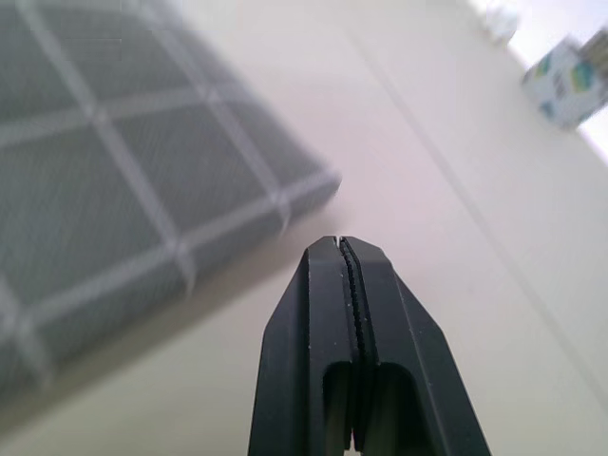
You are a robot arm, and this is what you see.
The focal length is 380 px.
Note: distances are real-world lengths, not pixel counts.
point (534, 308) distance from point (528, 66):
44.8 cm
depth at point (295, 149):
13.9 cm
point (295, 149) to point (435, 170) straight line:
11.8 cm
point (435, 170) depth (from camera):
22.3 cm
